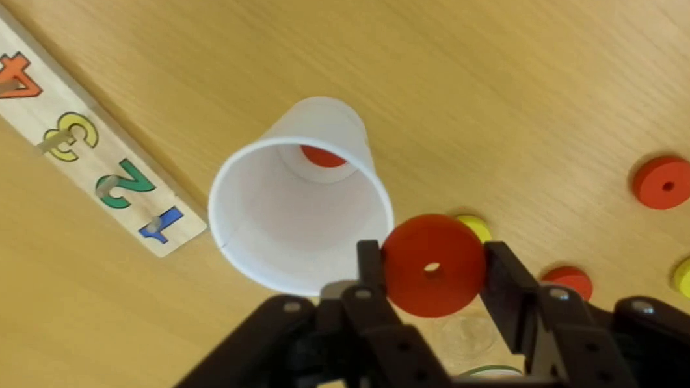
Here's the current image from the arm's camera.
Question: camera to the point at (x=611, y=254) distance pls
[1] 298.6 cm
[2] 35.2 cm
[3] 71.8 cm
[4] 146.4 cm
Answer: 2

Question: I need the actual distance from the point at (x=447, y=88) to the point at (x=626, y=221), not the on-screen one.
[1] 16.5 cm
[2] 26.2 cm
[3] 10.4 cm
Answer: 1

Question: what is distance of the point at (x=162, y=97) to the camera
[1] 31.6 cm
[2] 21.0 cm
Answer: 1

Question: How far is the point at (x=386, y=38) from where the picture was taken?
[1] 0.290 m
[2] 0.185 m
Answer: 1

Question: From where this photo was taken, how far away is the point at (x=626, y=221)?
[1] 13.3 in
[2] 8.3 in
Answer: 1

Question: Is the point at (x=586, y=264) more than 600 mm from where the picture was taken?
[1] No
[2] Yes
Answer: 1

